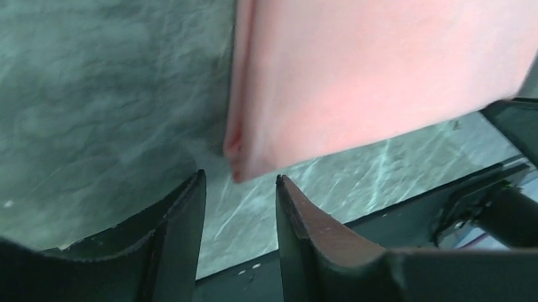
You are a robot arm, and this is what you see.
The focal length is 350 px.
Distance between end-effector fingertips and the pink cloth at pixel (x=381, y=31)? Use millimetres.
About 88 millimetres straight-line.
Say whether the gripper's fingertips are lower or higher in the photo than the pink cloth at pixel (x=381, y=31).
The gripper's fingertips are lower in the photo.
